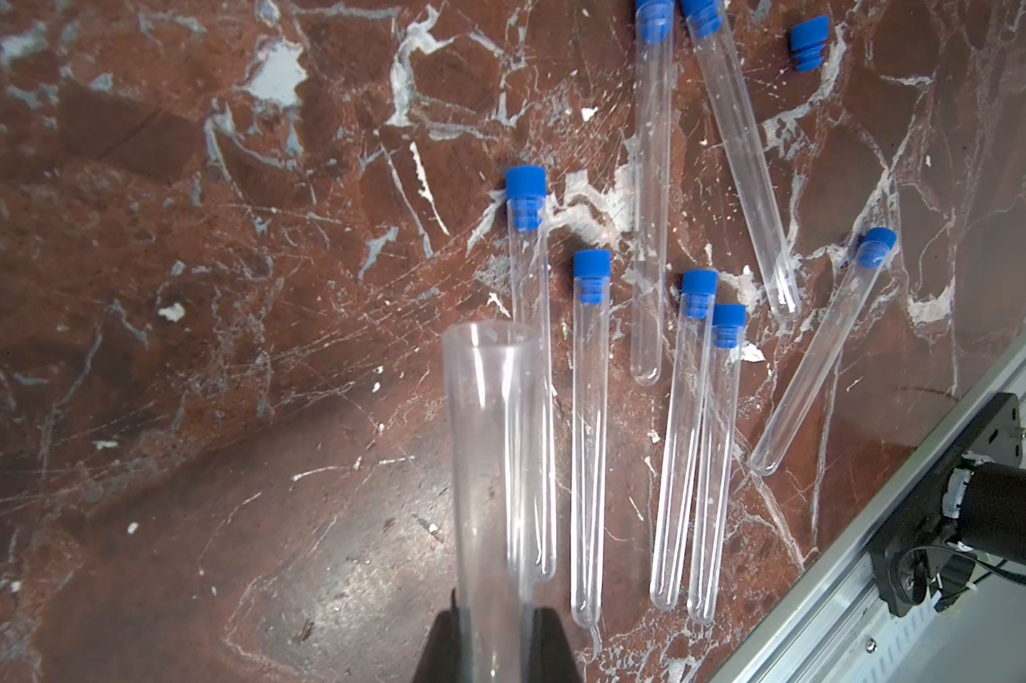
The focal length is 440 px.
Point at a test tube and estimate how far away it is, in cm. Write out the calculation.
Location: (787, 417)
Endpoints: (758, 473), (886, 228)
Span in pixels = sqrt((886 - 758)^2 + (473 - 228)^2) = 276 px
True span: about 15.9 cm
Distance = focal length * true span / span in pixels = 440 * 15.9 / 276 = 25.3 cm
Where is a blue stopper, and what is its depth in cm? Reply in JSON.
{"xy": [878, 241], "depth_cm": 26.1}
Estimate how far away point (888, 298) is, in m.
0.293
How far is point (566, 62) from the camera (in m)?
0.180
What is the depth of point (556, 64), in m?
0.178
